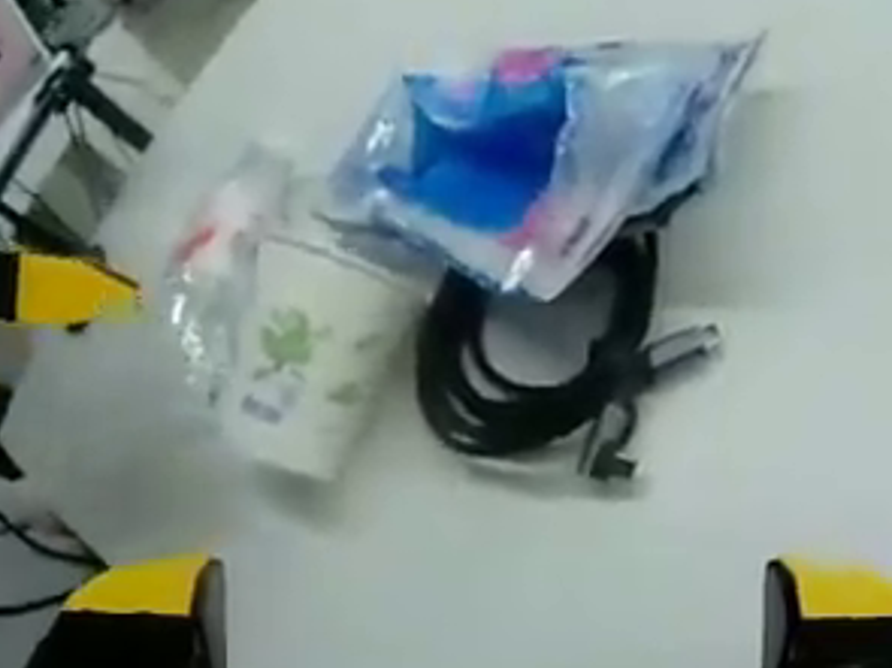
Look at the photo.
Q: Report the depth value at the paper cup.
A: Close to 226 millimeters.
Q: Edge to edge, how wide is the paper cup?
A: Best guess: 56 millimeters.
